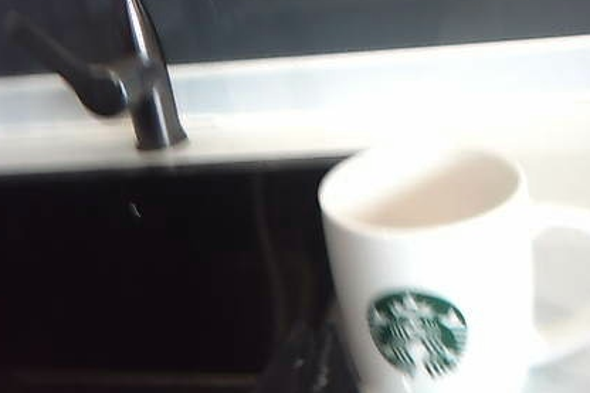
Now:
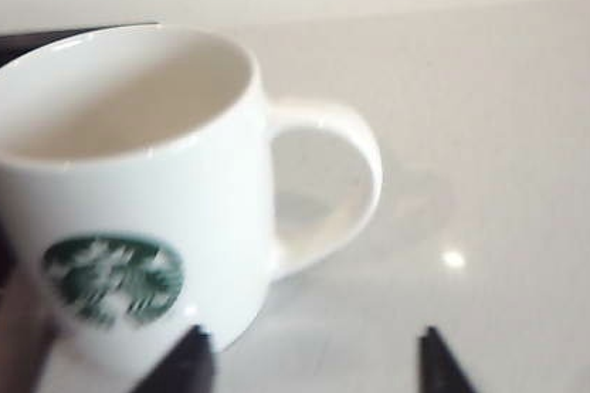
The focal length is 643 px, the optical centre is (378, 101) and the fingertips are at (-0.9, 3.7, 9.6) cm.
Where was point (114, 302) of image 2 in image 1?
[418, 352]
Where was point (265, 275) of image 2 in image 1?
[527, 359]
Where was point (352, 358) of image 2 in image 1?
out of view
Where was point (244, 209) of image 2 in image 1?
[515, 289]
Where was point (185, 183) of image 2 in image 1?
[473, 257]
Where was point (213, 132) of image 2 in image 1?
[491, 221]
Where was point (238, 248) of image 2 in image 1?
[509, 325]
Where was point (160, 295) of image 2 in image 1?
[451, 353]
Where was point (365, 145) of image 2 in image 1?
out of view
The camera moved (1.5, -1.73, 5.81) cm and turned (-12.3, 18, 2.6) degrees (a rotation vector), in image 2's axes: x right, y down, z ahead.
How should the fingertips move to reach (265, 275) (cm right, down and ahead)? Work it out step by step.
In image 1: (527, 359)
Lens distortion: small
Corrected for the turn = (527, 359) rotated by (12.3, -18, -2.6) degrees = (327, 202)
Parallax in y = 202 - 275 = -73 px
Pixels from centre = 202 - 101 = 101 px
Depth = (focal length * move down - pixels from centre * move ahead) / parallax = (643 * (-1.73) - 101 * 5.81) / (-73) = (-1112.39 - 586.81) / (-73) = -1699.2 / (-73) = 23.3 cm
Right of the camera = (x - centre x) * depth / focal length = (265 - 378) * 23.3 / 643 = -4.1 cm
Down from the camera = (y - centre y) * depth / focal length = (275 - 101) * 23.3 / 643 = 6.3 cm
From the fingertips = (right, down, depth) - fingertips = (-4.1, 6.3, 23.3) - (-0.9, 3.7, 9.6) = (-3.2, 2.6, 13.7) cm
Between the fingers? no
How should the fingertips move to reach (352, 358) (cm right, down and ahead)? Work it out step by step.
In image 1: out of view, so can't triangulate
Depth ≈ 21.8 cm
Right of the camera = (x - centre x) * depth / focal length = (352 - 378) * 21.8 / 643 = -0.9 cm
Down from the camera = (y - centre y) * depth / focal length = (358 - 101) * 21.8 / 643 = 8.7 cm
From the fingertips = (right, down, depth) - fingertips = (-0.9, 8.7, 21.8) - (-0.9, 3.7, 9.6) = (0.0, 5.0, 12.2) cm
Between the fingers? no
